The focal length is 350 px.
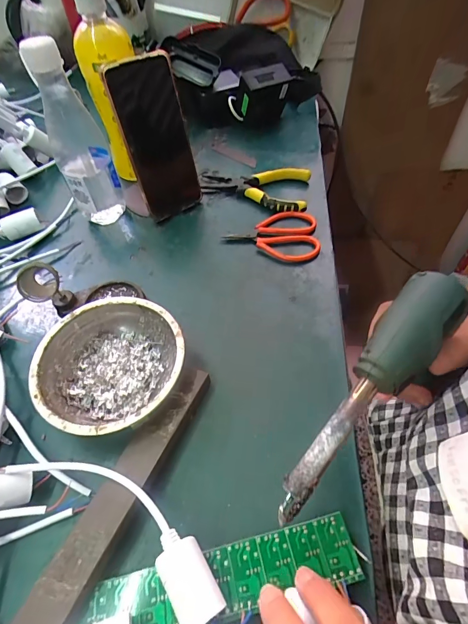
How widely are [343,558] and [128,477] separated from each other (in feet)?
0.521

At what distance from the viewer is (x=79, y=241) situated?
0.445 meters

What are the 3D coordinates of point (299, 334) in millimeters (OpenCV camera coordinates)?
(66, 22, 357)

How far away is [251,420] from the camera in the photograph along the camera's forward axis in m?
0.309

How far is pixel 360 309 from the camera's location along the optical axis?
1.159m

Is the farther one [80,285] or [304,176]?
[304,176]

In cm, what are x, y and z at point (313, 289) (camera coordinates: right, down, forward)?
(8.7, -2.5, 38.6)

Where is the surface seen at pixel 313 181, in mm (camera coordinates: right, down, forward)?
(108, -176, 476)

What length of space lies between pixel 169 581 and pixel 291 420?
0.482 ft

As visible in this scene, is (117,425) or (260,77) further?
(260,77)

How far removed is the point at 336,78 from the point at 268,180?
0.244m

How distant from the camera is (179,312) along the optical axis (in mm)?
377

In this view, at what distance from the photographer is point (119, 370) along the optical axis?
32.3 centimetres

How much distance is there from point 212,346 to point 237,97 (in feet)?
1.269

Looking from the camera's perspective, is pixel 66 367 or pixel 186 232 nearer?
pixel 66 367

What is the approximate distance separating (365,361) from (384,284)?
95.0 centimetres

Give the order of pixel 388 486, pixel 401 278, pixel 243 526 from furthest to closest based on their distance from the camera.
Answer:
pixel 401 278, pixel 388 486, pixel 243 526

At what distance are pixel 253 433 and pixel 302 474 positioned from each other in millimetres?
97

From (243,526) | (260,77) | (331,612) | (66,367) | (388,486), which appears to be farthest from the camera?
(260,77)

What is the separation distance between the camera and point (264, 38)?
462 mm

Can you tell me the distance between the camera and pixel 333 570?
0.231m

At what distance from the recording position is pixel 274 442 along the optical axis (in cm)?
29.9

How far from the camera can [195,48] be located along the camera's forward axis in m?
0.522
